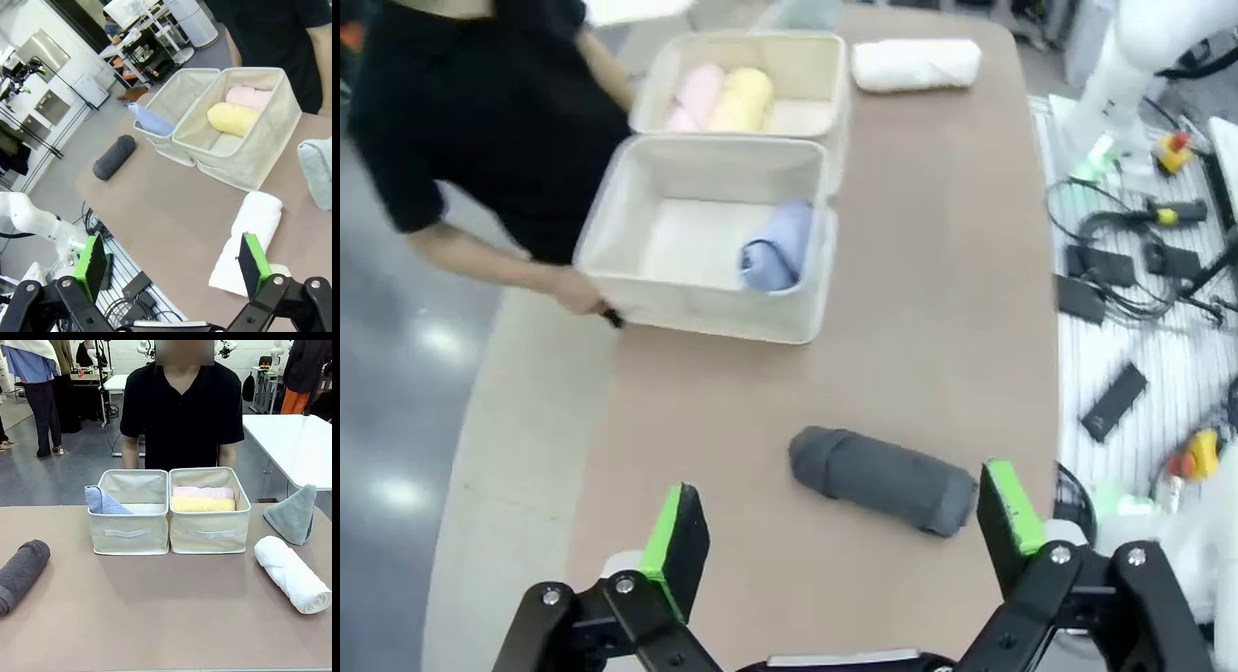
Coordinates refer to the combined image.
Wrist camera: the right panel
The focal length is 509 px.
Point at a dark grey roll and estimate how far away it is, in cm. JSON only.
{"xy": [882, 481], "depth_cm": 51.5}
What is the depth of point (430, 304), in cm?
183.4
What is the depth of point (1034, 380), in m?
0.61
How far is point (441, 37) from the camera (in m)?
0.43
